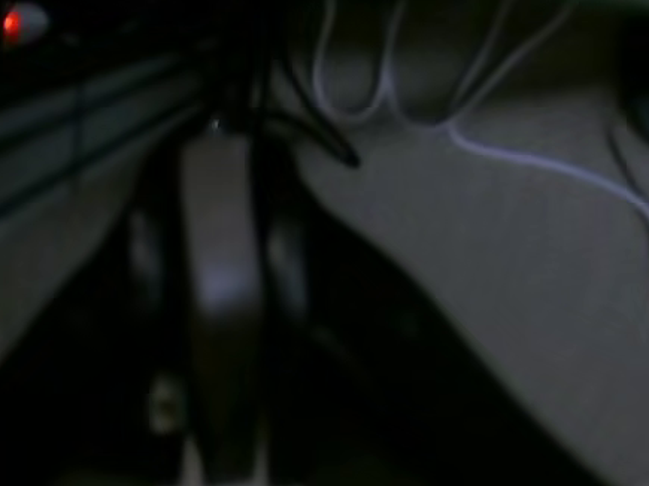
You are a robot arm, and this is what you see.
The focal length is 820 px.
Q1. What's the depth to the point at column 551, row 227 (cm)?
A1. 85.1 cm

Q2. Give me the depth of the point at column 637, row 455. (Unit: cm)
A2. 90.3 cm

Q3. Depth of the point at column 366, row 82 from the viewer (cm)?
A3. 83.8 cm

